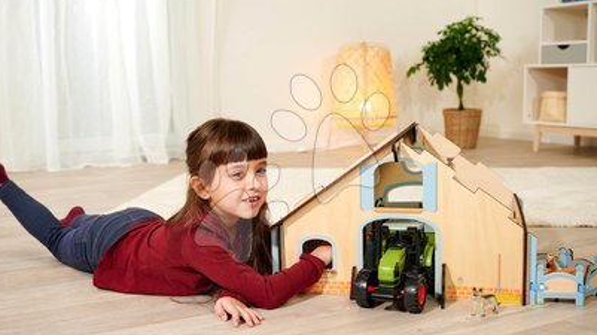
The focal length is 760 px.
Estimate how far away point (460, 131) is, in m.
3.912
